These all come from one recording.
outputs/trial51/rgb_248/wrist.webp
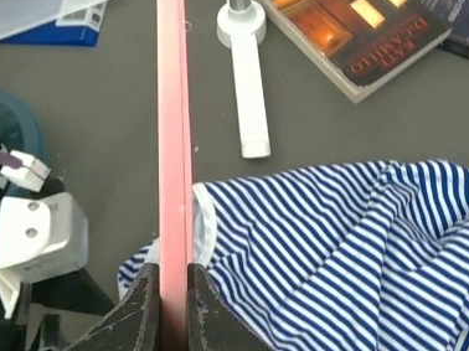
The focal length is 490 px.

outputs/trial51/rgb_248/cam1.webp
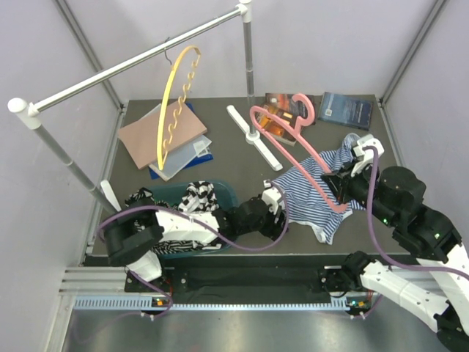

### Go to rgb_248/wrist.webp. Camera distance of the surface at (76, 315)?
About 447 mm.

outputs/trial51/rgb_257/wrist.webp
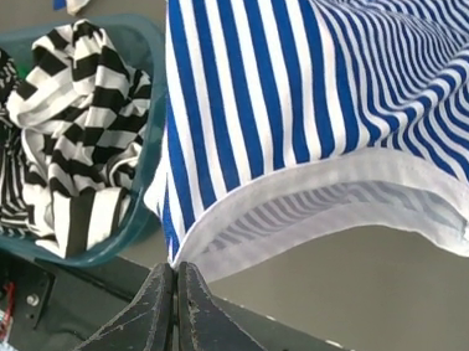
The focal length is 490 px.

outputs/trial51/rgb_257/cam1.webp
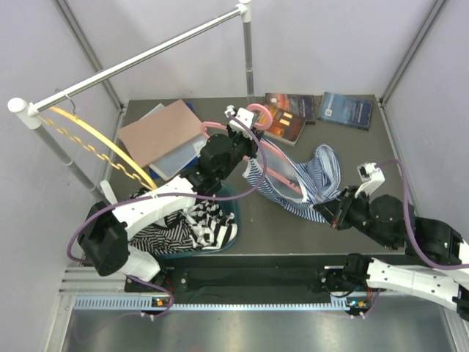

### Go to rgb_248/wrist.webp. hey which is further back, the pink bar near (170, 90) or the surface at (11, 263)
The surface at (11, 263).

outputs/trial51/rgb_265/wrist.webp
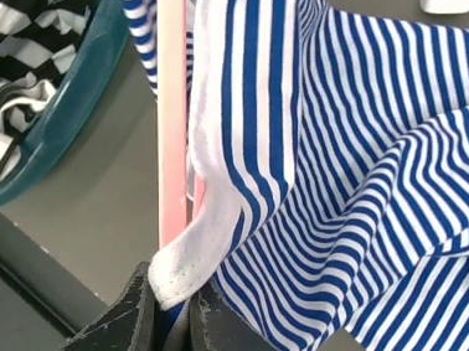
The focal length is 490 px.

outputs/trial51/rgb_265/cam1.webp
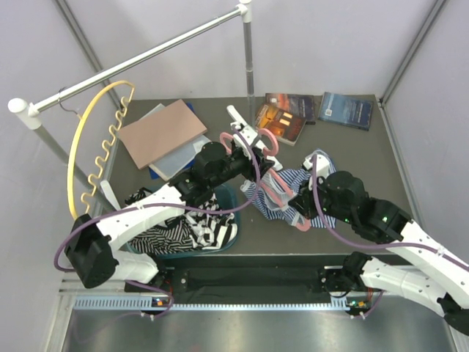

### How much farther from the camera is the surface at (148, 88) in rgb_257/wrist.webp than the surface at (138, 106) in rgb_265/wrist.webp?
123 mm.

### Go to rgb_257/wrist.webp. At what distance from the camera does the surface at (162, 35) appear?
About 452 mm.

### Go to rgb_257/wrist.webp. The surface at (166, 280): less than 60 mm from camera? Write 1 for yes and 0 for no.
0

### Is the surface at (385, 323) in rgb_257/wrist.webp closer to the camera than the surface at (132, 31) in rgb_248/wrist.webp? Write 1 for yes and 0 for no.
1

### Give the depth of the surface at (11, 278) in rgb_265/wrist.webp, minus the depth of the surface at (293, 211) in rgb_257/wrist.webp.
201 mm.

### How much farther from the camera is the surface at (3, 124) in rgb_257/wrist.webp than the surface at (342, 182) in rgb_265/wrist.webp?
149 mm.

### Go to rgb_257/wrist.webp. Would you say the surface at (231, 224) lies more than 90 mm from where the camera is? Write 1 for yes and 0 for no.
1

